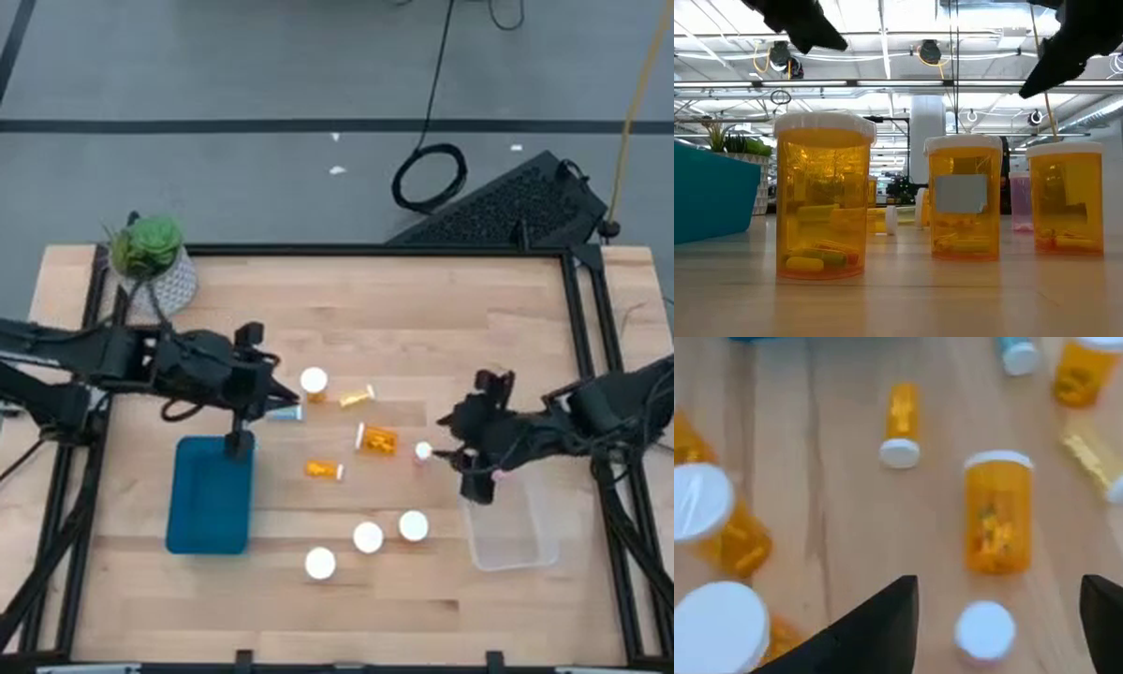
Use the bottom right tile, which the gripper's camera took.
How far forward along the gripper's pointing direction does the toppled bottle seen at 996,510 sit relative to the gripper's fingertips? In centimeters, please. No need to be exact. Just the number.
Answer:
14
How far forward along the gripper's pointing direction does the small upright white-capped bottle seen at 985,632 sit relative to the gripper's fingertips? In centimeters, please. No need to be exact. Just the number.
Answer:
6
